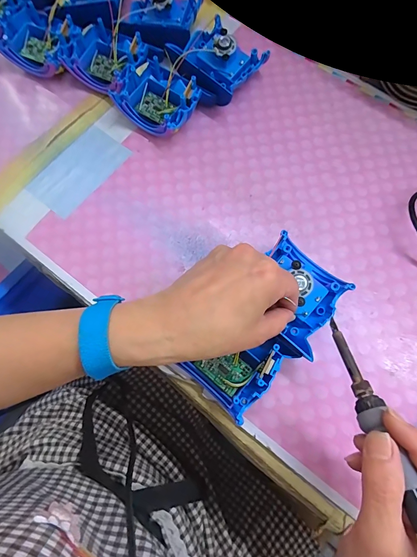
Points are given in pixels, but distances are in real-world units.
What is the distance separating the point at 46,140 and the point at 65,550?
1.256 ft

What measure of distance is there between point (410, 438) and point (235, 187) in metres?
0.27

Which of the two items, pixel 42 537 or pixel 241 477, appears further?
pixel 241 477

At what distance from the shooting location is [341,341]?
25.2 centimetres

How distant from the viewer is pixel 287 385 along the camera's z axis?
0.977 feet

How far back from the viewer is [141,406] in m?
0.47

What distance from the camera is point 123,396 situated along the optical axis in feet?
1.54

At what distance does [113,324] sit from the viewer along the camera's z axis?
21.0 cm

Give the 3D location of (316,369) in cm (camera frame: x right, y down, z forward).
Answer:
(10.2, 8.5, 30.2)

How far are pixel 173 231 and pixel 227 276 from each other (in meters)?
0.14

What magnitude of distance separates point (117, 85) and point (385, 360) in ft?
1.31

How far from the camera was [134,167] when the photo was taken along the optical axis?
363 mm

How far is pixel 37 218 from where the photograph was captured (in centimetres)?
34.1

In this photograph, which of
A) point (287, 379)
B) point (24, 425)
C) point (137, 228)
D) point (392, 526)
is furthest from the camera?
point (24, 425)

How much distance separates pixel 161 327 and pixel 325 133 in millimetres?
311

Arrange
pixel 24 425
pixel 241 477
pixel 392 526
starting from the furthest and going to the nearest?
pixel 241 477
pixel 24 425
pixel 392 526

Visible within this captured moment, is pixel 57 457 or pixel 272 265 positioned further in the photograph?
pixel 57 457

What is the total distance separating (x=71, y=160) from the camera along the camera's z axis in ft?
1.20

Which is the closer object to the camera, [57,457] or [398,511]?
[398,511]

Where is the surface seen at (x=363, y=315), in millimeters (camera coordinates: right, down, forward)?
(152, 37, 315)

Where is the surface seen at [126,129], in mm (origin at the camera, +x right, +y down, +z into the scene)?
(-97, -176, 378)

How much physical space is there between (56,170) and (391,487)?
40.2 cm

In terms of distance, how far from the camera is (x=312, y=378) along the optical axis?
0.981 ft
